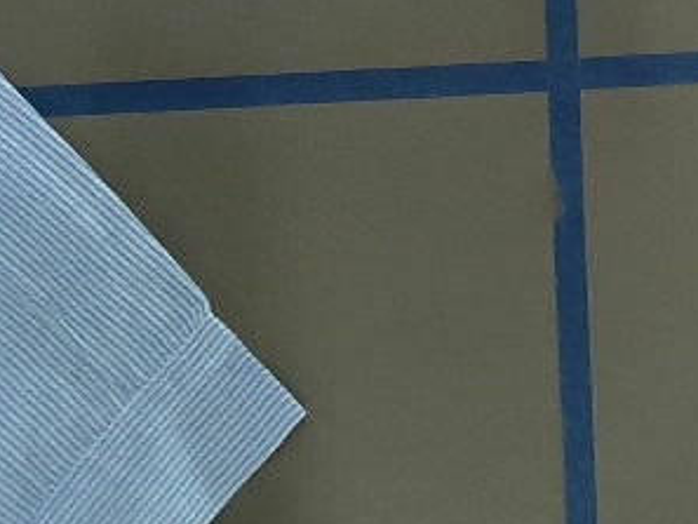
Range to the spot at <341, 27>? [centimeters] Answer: Somewhere near 34.4 cm.
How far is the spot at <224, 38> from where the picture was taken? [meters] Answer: Depth: 0.346 m.
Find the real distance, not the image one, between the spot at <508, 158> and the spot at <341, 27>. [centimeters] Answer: It comes to 6.7 cm.
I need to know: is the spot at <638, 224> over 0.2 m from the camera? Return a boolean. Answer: true
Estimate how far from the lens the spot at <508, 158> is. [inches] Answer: 13.5 in.
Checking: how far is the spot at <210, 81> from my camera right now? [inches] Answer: It's roughly 13.6 in from the lens.
